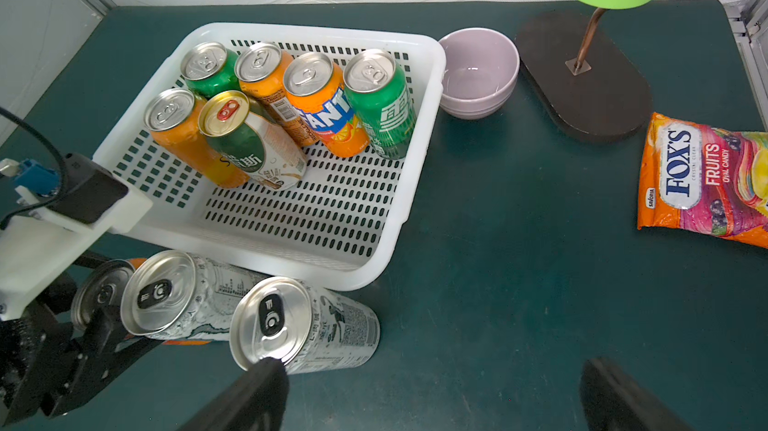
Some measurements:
Seen from the wrist camera, if the arm fetches the orange can located at [313, 74] and brings it back to the gripper's starting point, is the trip back a move to the left?
A) yes
B) no
B
If pixel rows were numbered from the bottom of the photo upward, which of the bright green can located at [377, 90] or the white Monster can located at [297, 323] would sit on a lower-numbered row?
A) the bright green can
B) the white Monster can
B
